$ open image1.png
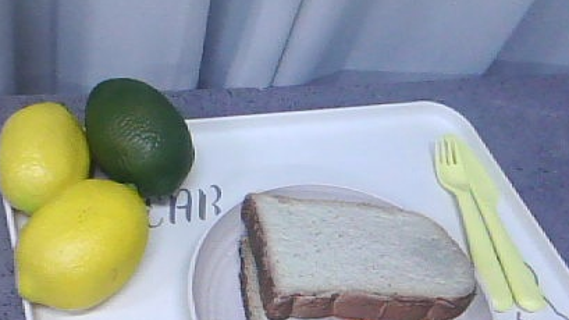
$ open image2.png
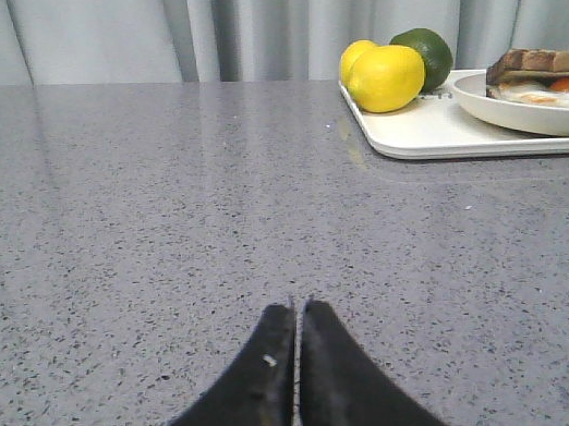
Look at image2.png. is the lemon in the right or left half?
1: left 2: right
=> 2
